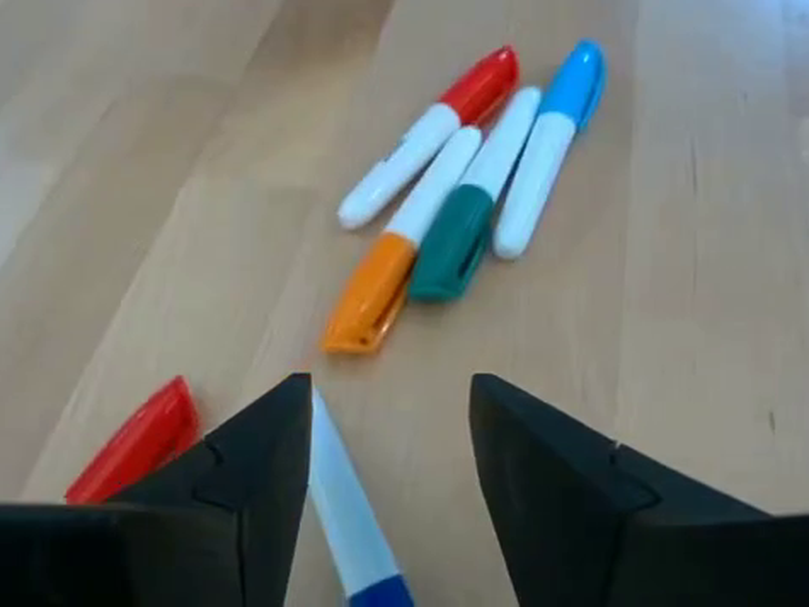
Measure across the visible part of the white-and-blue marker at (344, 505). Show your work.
True size ≈ 1.1 cm
Endpoints: (320, 517), (366, 496)
Size in the image = √((366 − 320)² + (517 − 496)²) = 51 px
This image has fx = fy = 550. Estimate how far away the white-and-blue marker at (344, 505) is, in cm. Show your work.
Distance = focal length × true size ÷ size in the image = 550 × 1.1 ÷ 51 = 11.9 cm
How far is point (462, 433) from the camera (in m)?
0.135
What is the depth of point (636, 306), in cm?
14.7
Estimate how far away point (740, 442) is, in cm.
12.7
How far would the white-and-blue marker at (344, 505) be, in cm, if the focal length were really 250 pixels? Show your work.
Distance = focal length × true size ÷ size in the image = 250 × 1.1 ÷ 51 = 5.4 cm
